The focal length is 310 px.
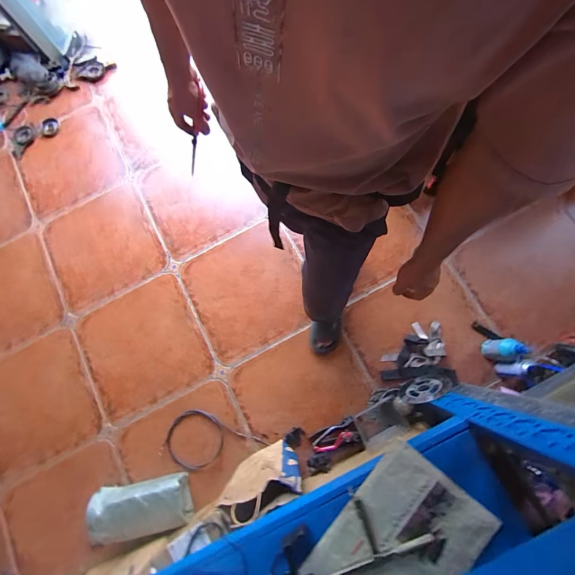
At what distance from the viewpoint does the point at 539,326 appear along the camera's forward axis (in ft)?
3.698

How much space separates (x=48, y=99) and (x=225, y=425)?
171.0 centimetres

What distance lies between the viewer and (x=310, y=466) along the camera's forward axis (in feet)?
3.551

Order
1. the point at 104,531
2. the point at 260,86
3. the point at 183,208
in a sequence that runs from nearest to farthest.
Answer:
the point at 260,86 < the point at 104,531 < the point at 183,208

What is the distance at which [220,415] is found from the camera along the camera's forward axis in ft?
3.822

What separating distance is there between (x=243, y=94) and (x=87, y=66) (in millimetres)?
1722

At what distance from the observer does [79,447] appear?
3.859 feet

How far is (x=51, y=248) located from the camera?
134.5 cm

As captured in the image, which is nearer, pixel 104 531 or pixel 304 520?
pixel 304 520

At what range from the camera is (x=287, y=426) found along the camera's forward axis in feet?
3.651

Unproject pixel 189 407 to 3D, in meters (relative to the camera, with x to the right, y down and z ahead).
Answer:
(-0.370, 0.452, 1.175)

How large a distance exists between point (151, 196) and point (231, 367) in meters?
0.828

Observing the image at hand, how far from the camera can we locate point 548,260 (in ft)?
4.091

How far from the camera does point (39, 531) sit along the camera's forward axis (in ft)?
3.467

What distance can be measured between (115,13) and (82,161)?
1.109 metres

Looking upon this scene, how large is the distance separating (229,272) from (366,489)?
2.870ft

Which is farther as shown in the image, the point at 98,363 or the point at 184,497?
the point at 98,363

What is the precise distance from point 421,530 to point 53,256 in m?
1.602

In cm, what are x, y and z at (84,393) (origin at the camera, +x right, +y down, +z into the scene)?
(-79.3, 41.5, 121.8)

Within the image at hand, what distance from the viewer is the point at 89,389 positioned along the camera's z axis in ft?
3.937

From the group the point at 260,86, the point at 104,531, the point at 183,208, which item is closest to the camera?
the point at 260,86

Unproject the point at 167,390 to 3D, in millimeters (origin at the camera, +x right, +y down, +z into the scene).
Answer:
(-458, 393, 1191)
